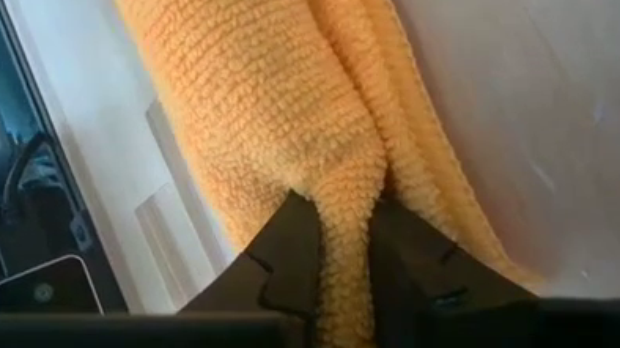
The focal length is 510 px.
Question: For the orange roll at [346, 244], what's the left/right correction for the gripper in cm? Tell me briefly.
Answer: Something like 0.2 cm to the right.

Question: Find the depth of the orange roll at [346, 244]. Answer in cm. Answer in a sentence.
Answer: It's about 8.9 cm away.

